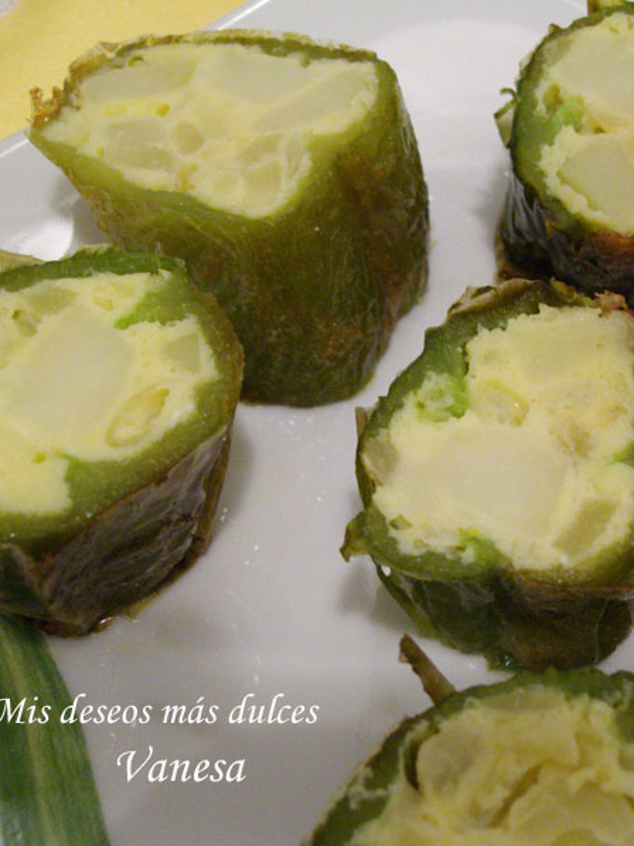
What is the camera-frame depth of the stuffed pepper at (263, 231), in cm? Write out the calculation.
Edge pixels: (31, 142), (418, 142)
True span parallel to the image plane ≈ 6.9 cm
Span in pixels = 418 - 31 = 387 px
Focal length ≈ 1180 px
Depth = focal length · true span / span in pixels = 1180 · 6.9 / 387 = 21.0 cm
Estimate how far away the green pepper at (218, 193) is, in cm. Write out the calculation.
Edge pixels: (30, 140), (416, 140)
True span parallel to the image plane ≈ 6.9 cm
Span in pixels = 416 - 30 = 386 px
Depth = focal length · true span / span in pixels = 1180 · 6.9 / 386 = 21.1 cm
